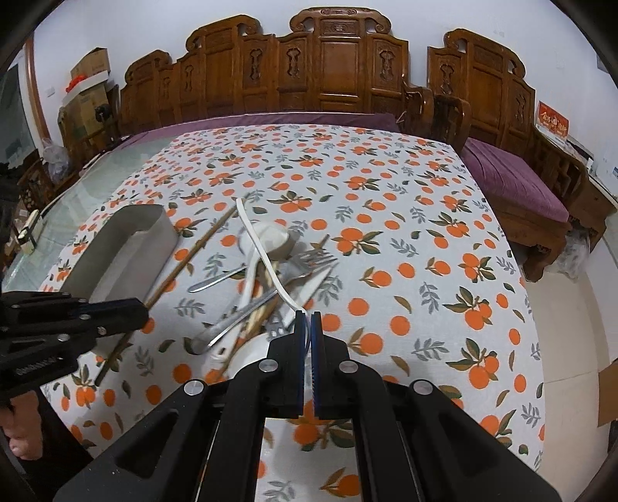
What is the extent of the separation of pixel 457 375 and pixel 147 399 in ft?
0.974

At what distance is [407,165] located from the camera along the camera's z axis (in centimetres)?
41.9

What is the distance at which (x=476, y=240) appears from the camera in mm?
281

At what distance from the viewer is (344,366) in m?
0.078

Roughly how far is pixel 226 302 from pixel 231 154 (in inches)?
14.94

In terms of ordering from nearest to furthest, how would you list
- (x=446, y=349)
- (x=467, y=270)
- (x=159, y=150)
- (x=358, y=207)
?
(x=446, y=349), (x=467, y=270), (x=358, y=207), (x=159, y=150)

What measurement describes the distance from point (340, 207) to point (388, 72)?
3.543 ft

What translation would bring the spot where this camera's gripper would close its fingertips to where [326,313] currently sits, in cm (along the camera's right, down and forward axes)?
(1.8, 1.4, 9.6)

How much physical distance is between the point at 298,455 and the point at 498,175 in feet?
3.024

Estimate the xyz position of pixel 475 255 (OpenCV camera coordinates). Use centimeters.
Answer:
(22.6, -0.7, 26.4)

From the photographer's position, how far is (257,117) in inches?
40.87

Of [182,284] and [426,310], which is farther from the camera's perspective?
[182,284]

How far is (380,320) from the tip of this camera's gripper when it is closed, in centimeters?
11.3

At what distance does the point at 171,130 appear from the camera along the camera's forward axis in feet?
3.697

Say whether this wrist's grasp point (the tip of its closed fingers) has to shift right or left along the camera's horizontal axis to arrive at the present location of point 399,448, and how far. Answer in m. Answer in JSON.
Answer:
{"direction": "right", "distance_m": 0.022}

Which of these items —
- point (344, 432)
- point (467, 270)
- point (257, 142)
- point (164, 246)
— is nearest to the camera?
point (344, 432)

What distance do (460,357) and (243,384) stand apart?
0.693 ft

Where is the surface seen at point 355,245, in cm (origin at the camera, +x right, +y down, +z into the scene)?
(5.7, -1.8, 28.1)

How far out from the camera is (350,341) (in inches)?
8.06

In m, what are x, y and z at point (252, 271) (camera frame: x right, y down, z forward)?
(-0.057, 0.011, 0.240)

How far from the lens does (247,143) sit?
20.30 inches

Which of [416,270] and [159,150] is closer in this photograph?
[416,270]

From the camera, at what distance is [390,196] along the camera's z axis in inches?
13.70

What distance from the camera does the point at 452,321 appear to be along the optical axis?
208mm

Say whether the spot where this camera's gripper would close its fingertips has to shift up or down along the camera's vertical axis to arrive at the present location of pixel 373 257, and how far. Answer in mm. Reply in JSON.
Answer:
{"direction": "up", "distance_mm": 40}

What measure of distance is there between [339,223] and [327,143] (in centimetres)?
28.6

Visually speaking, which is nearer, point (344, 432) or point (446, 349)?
point (344, 432)
